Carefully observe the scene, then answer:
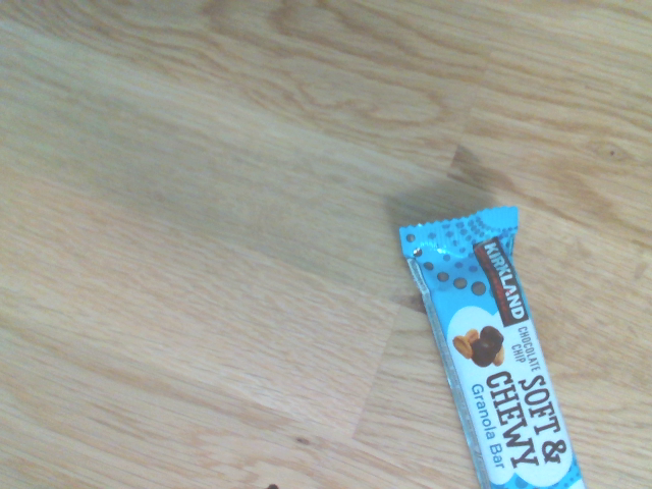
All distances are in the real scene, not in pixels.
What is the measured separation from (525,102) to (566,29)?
0.034m

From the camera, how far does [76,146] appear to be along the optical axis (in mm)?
231

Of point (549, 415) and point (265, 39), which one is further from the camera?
point (265, 39)

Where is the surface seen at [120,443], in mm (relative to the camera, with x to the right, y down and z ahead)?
(-74, 73, 224)

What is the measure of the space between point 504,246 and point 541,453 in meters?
0.072

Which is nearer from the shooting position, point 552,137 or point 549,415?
point 549,415

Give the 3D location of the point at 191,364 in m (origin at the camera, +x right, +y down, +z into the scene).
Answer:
(-0.050, 0.046, 0.226)

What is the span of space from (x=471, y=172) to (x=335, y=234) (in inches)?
2.25

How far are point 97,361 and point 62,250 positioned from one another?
1.67 inches

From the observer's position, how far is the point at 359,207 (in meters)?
0.233

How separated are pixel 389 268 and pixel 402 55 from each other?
3.24 inches

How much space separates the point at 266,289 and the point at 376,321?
0.043 m

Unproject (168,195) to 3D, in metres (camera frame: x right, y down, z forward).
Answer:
(-0.059, -0.016, 0.231)

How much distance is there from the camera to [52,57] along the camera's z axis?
234 mm

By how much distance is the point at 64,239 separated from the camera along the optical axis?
8.98 inches

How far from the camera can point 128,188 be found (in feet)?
0.757

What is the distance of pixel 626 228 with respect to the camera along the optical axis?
23.6 centimetres

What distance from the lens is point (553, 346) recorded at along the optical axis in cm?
23.1

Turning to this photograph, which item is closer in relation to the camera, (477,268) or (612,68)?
(477,268)

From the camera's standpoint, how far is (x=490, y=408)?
0.211 meters

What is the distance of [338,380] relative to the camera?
22.8cm
